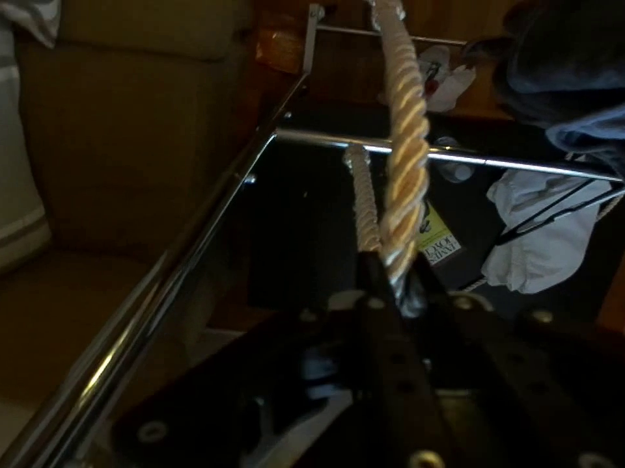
**Question:** What distance separates the spot at pixel [440, 82] from the camera? Reply in plain English.
**Answer:** The depth is 1.469 m.

**Question:** distance from camera to the spot at pixel [373, 260]? Reply in plain English.
**Answer:** Somewhere near 0.160 m.

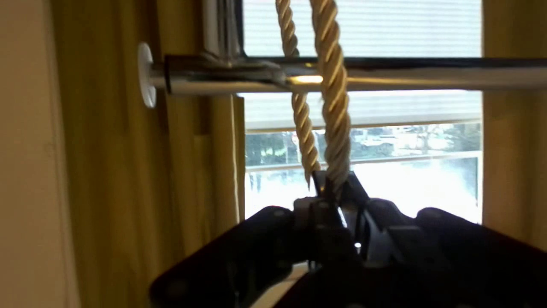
**Question:** What distance separates the spot at pixel [101, 271] from the camera? Reply in plain English.
**Answer:** The depth is 1.014 m.

**Question:** distance from camera to the spot at pixel [408, 167]? Reply in plain English.
**Answer:** Somewhere near 1.375 m.

